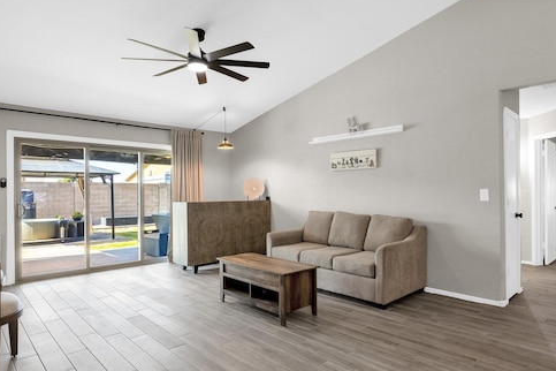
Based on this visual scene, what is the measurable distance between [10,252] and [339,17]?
5474 millimetres

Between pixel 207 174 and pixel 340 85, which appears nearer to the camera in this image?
pixel 340 85

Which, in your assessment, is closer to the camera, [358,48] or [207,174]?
[358,48]

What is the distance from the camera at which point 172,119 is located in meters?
6.40

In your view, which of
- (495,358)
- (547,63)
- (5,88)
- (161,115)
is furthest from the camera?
(161,115)

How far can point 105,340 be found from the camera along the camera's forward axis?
9.95 feet

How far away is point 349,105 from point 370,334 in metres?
3.37

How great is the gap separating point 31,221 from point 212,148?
334 cm

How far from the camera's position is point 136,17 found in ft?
11.6

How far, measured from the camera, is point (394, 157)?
475 cm

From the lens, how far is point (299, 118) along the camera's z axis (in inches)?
239

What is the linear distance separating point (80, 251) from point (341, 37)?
522 centimetres

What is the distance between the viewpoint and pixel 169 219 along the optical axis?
21.6 ft

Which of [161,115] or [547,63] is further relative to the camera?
[161,115]

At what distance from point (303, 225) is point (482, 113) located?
3.17 m

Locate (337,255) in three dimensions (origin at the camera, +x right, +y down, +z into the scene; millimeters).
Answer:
(748, 872, 4308)

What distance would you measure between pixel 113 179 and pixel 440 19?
5.52 m

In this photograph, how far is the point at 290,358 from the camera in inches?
105

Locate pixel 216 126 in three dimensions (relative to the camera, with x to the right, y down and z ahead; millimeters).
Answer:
(-1235, -1196, 7066)

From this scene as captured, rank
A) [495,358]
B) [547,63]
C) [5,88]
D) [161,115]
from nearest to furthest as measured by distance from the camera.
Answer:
[495,358], [547,63], [5,88], [161,115]

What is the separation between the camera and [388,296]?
12.3ft

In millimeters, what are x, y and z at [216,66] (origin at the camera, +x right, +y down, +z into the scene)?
(-642, -1253, 3691)

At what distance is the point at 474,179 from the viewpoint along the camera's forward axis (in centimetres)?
399
